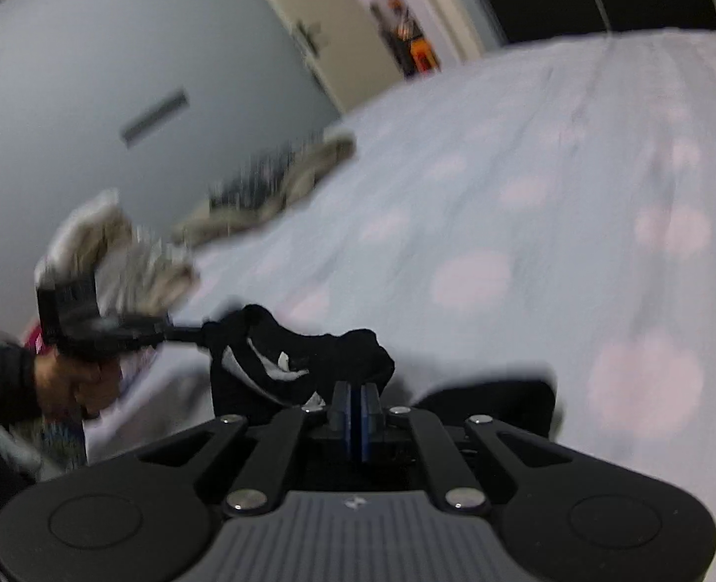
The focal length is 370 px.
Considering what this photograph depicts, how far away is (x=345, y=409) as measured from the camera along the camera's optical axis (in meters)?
0.103

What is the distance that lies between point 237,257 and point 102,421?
37.4 cm

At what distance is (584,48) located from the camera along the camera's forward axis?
735 mm

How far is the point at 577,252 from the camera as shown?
25.8cm

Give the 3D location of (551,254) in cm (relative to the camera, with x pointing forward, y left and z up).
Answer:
(27.3, -15.7, 3.0)

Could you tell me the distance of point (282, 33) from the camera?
1851 mm

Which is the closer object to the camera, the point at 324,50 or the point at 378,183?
the point at 378,183

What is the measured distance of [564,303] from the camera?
0.759ft

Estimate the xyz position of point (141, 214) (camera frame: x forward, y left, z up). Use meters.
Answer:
(1.600, 1.072, 0.389)

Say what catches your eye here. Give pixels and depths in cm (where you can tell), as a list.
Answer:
- door (334, 34): 192.2 cm
- shirt (324, 361)

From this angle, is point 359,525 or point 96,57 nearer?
point 359,525

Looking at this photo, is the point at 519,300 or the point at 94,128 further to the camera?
the point at 94,128

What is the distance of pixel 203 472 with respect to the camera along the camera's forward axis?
59 millimetres

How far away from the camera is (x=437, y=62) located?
316.0 centimetres

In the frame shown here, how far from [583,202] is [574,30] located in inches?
79.64

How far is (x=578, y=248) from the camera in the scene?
0.260 meters

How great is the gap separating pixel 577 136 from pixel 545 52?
0.738m

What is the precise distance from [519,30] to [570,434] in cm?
235.2
